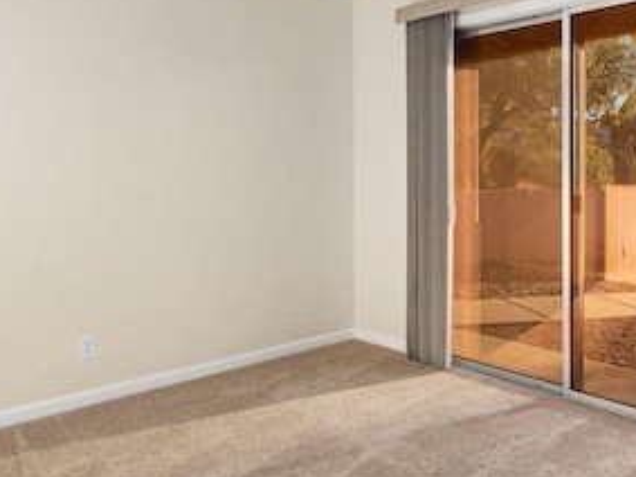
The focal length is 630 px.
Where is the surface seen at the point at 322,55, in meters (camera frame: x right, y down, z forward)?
(0.03, -1.28, 4.30)

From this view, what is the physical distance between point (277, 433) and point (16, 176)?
179 centimetres

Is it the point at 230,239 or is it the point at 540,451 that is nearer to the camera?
the point at 540,451

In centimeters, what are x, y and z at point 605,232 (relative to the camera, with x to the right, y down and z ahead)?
(151, -4, 331)

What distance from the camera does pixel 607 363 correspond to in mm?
3414

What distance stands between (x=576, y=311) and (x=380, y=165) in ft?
5.35

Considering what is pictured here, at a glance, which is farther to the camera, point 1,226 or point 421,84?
point 421,84

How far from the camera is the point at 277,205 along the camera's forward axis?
4174mm

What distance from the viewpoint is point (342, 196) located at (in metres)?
4.54

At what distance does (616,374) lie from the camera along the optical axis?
3382mm

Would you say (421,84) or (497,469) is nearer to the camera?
(497,469)

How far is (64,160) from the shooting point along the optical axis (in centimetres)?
329

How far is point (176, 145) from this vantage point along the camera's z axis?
369 cm

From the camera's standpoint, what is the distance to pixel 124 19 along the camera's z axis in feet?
11.2

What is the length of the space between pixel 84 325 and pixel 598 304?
2737mm

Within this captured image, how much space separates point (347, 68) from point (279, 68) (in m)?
0.60

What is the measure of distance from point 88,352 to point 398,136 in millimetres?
2332

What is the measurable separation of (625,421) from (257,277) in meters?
2.22

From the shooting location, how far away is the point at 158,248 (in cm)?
368

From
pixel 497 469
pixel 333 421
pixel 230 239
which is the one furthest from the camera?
pixel 230 239

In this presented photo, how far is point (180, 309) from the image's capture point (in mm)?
3799

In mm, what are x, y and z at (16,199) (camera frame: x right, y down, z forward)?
(-1486, -207, 3173)

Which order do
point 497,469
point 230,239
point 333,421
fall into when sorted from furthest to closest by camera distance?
point 230,239 → point 333,421 → point 497,469
